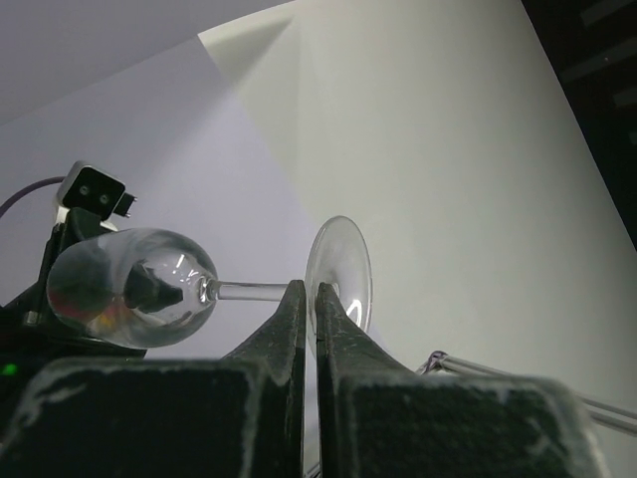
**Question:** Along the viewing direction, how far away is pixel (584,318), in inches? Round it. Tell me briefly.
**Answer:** Approximately 57 inches.

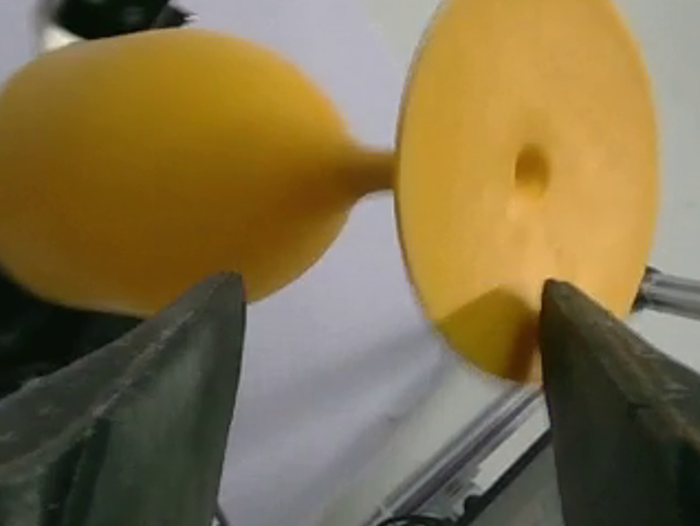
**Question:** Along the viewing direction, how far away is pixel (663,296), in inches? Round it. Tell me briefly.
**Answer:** Approximately 29 inches.

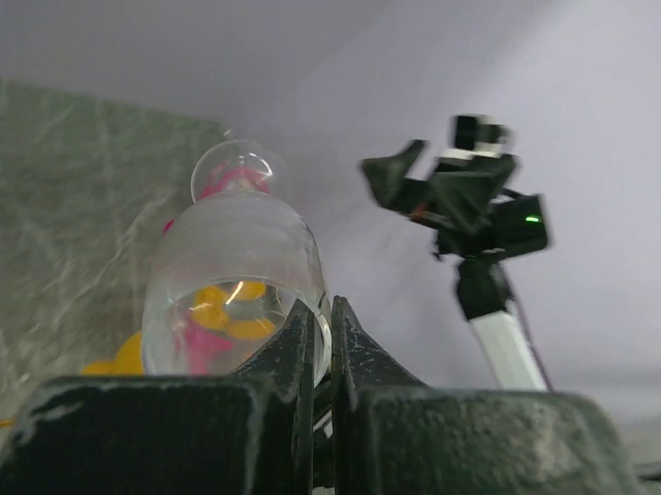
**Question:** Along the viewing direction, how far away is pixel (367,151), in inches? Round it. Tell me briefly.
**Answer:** Approximately 36 inches.

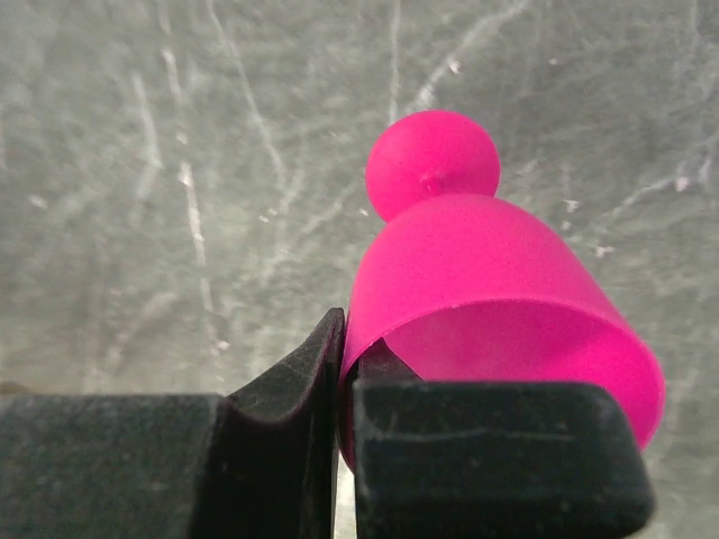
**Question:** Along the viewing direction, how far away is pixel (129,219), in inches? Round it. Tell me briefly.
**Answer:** Approximately 17 inches.

